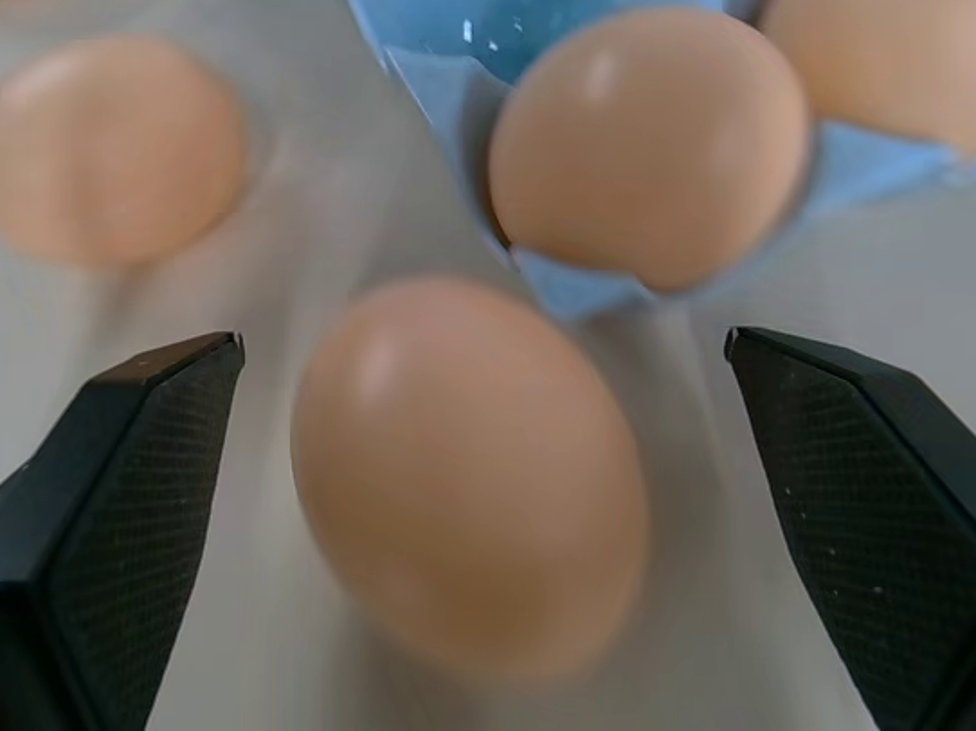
Compared with 2.2 centimeters, is the corner egg wider?
A) Yes
B) No
Answer: A)
Which horizontal direction should the corner egg be moved so that it is in the centre of the image, not off to one side?
A) left
B) right
Answer: A)
